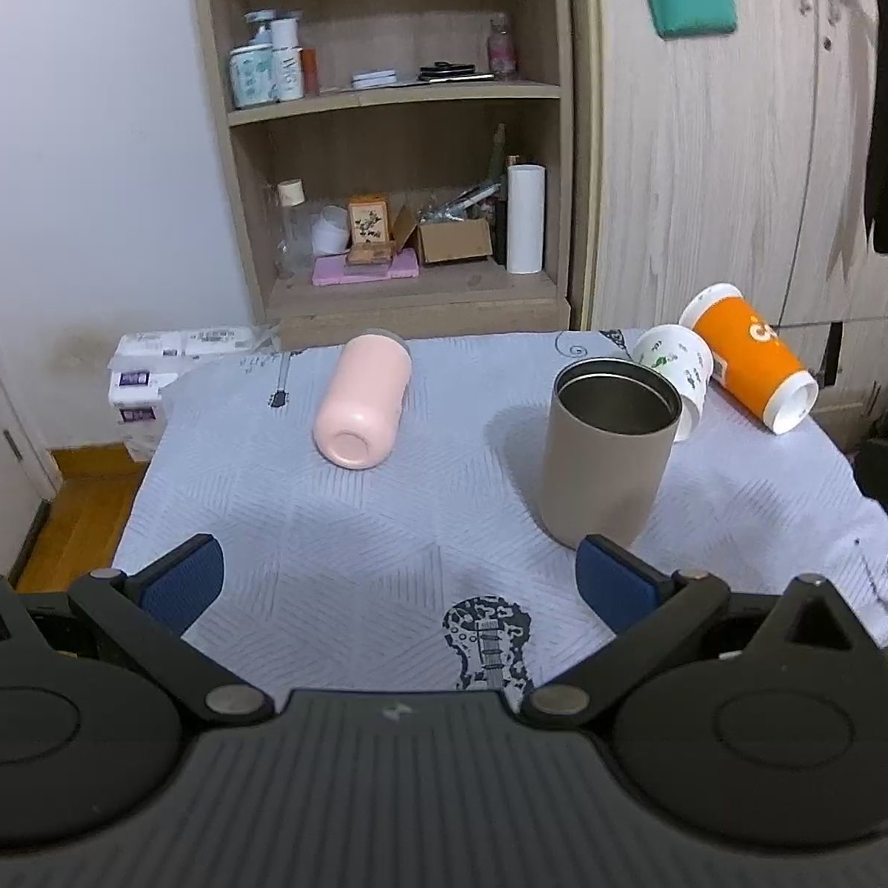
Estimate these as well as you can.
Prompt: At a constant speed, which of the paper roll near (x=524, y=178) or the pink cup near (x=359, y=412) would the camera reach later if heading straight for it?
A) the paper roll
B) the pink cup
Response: A)

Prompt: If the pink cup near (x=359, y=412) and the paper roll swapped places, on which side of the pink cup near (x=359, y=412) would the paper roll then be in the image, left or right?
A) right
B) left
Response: B)

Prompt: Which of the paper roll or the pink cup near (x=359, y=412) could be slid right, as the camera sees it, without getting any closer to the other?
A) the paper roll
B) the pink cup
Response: A)

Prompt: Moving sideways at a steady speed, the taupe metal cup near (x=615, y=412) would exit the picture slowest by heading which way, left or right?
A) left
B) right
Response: A)

